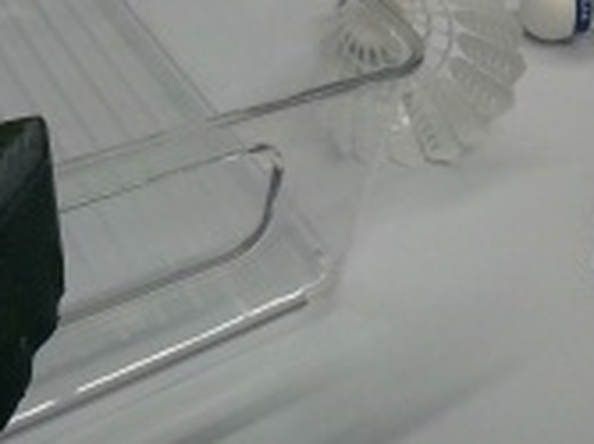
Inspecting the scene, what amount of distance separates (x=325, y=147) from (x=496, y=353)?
0.083 m

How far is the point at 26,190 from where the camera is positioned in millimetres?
90

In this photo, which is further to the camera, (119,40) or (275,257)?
(119,40)

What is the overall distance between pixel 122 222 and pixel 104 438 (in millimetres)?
64

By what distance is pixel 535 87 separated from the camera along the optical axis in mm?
289

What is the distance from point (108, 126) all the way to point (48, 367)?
8.6 centimetres

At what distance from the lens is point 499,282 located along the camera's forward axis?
22.0cm

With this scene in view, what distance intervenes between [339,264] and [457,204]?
5.0cm

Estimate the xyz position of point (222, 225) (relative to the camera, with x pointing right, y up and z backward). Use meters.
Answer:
(-0.021, -0.001, -0.217)

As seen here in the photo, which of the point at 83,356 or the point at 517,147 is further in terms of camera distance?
the point at 517,147

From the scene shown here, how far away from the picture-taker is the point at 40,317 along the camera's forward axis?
0.095 m

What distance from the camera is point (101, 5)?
28.0cm

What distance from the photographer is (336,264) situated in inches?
8.30

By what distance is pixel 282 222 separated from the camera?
0.167 metres

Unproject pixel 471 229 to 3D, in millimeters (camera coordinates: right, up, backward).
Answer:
(52, -2, -232)

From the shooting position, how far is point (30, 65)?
0.251m

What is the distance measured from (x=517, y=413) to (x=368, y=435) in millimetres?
39

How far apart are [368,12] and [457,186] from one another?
9.3 cm

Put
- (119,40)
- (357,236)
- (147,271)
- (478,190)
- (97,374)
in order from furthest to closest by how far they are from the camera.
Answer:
(119,40)
(478,190)
(357,236)
(147,271)
(97,374)

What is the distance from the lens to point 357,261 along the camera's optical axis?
0.711ft

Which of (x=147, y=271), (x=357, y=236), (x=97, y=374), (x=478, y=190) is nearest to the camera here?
(x=97, y=374)

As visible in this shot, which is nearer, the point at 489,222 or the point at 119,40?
the point at 489,222

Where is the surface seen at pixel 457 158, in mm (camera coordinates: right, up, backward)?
(52, 21, -253)
